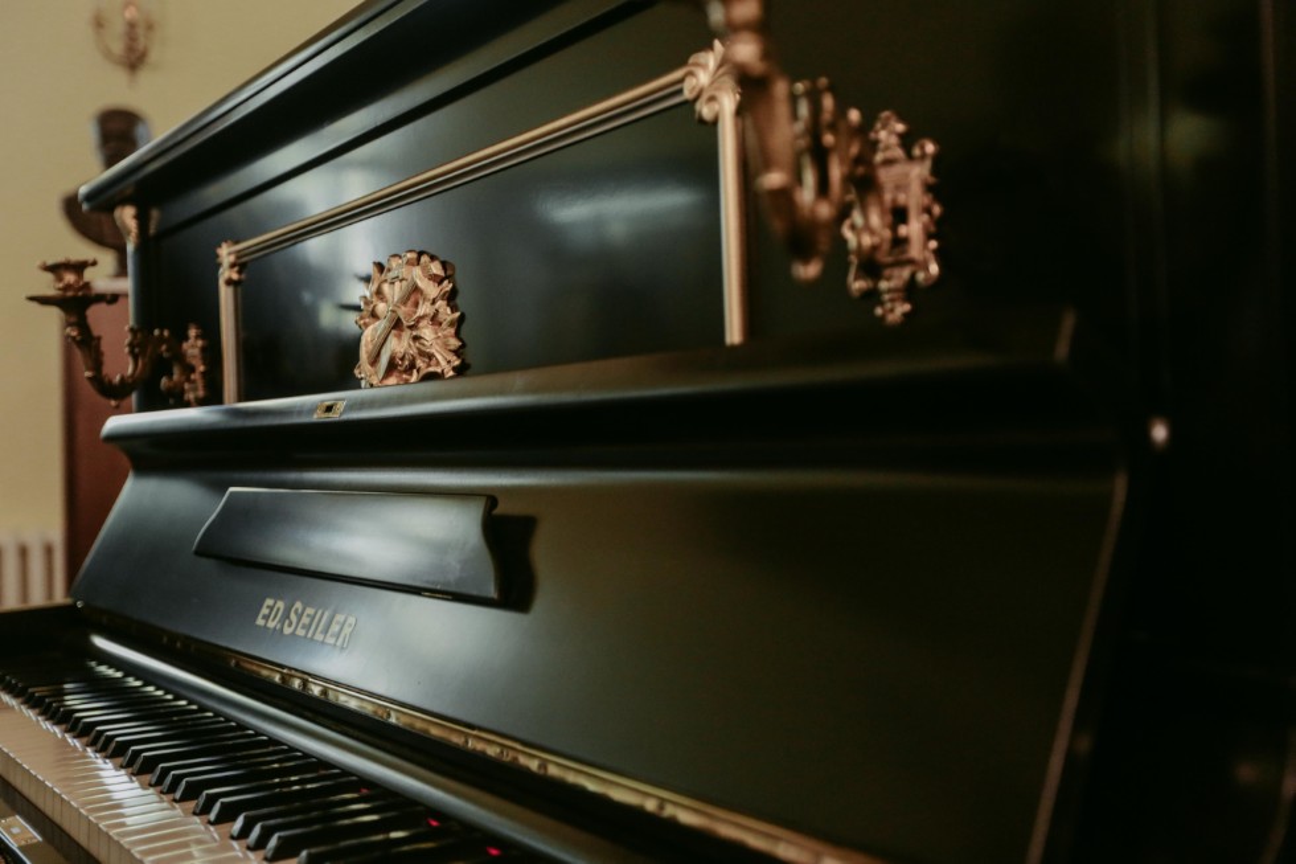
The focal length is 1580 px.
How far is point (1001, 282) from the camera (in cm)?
77.9
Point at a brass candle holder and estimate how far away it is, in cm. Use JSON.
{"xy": [135, 342], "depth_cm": 154.7}
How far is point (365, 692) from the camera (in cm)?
97.6
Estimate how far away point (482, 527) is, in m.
0.934
